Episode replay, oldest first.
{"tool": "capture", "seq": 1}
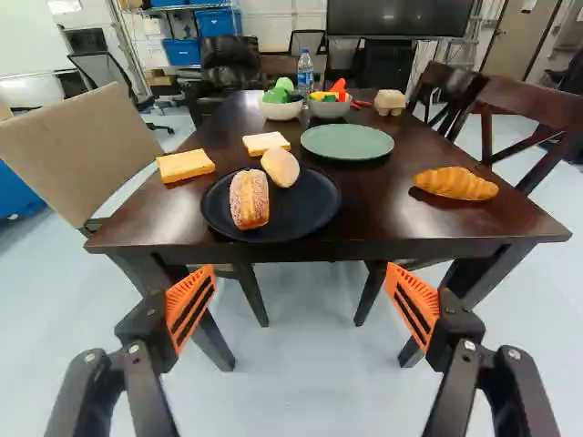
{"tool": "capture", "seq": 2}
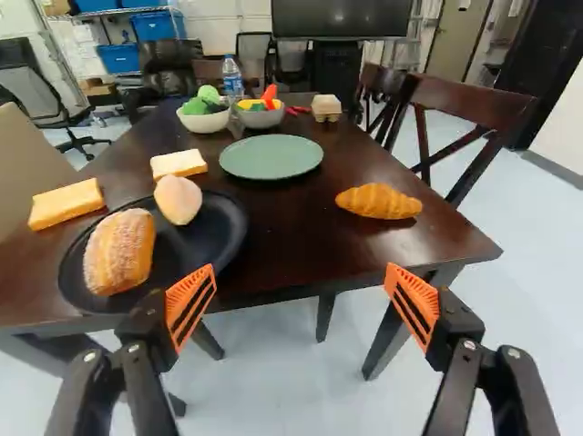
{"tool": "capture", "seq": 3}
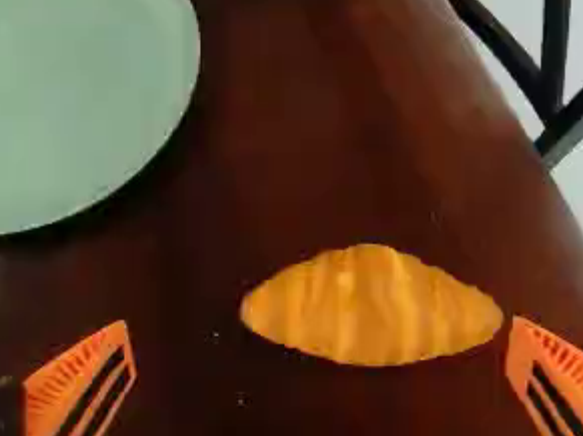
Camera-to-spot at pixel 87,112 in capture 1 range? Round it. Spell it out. sixty centimetres
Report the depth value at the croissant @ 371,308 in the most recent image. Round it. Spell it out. twenty-four centimetres
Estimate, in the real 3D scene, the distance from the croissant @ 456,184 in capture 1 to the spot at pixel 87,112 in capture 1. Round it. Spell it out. ninety-four centimetres
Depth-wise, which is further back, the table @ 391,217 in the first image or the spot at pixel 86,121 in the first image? the spot at pixel 86,121 in the first image
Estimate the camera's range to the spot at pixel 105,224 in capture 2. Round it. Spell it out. twenty-four centimetres
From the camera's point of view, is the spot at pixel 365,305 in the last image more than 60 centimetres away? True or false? false
